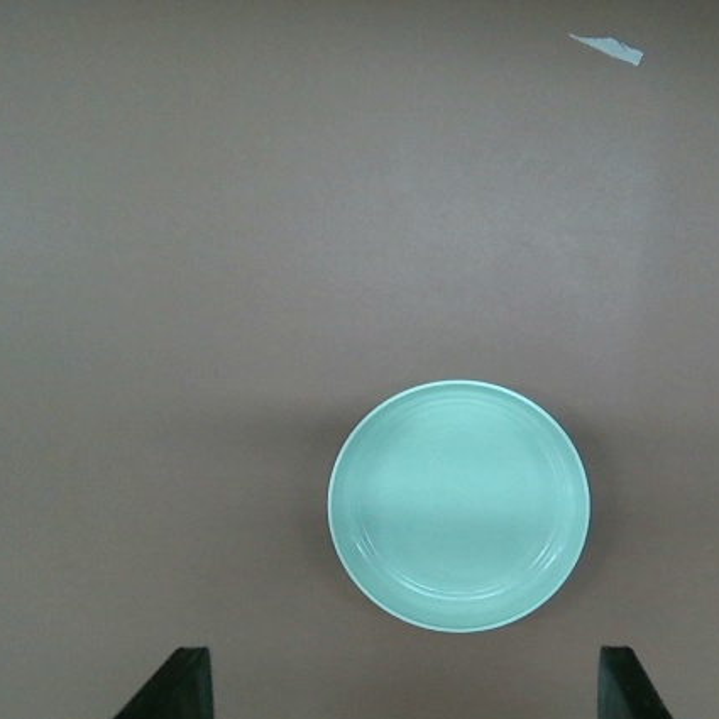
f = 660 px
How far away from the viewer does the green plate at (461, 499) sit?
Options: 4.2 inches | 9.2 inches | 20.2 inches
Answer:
20.2 inches
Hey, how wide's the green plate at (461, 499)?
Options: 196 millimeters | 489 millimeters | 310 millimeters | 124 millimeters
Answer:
196 millimeters
